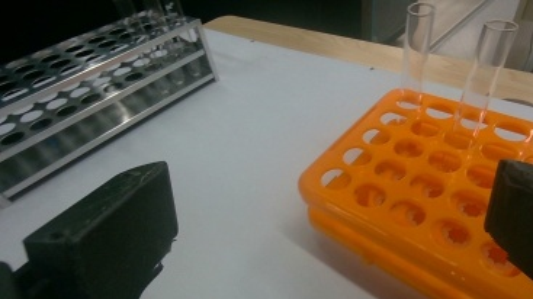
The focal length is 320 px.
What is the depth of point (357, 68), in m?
0.369
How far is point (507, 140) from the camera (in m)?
0.187
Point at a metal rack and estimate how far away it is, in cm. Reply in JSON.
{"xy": [135, 51], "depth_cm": 30.3}
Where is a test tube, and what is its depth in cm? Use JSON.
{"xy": [420, 26], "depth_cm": 17.5}
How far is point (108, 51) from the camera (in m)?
0.303
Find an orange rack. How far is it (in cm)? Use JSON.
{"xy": [394, 187], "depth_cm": 17.4}
